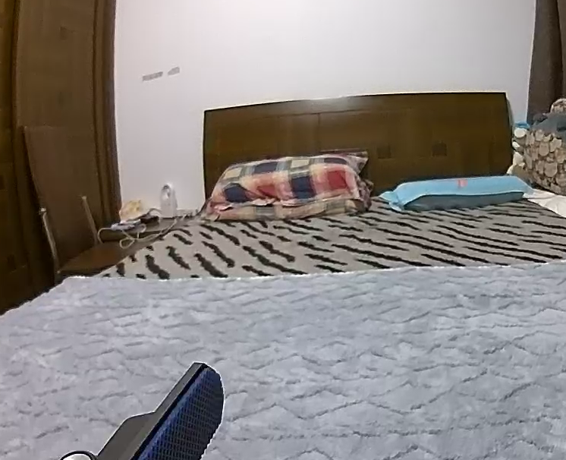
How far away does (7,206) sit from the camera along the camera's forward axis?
1.645 metres

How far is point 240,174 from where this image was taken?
77.72 inches

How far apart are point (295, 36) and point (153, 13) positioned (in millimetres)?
820

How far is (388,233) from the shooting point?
4.558 ft

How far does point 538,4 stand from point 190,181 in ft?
6.460

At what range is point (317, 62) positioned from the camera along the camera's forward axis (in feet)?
7.187

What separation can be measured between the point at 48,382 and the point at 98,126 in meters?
2.007

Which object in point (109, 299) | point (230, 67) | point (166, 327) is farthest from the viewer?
point (230, 67)

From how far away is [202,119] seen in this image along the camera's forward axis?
2343 mm

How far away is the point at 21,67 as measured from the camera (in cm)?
166.1

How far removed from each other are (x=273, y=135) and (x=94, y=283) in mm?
1343

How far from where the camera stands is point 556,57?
6.096ft

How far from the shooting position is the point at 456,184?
69.83 inches

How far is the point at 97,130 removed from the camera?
2350mm

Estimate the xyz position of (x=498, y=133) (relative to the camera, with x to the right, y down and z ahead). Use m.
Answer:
(1.003, -0.468, 2.023)

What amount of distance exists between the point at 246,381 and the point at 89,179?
2.002 m

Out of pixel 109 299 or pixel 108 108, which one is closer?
pixel 109 299

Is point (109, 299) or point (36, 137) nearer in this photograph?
point (109, 299)

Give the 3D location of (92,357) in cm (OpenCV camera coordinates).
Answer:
(-31.0, 19.3, 68.1)

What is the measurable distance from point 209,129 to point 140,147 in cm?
43.6

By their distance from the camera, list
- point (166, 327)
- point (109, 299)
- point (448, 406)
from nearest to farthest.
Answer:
1. point (448, 406)
2. point (166, 327)
3. point (109, 299)

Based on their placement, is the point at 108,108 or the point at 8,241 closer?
the point at 8,241

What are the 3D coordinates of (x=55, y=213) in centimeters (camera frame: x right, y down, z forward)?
(-97.5, -7.0, 181.2)
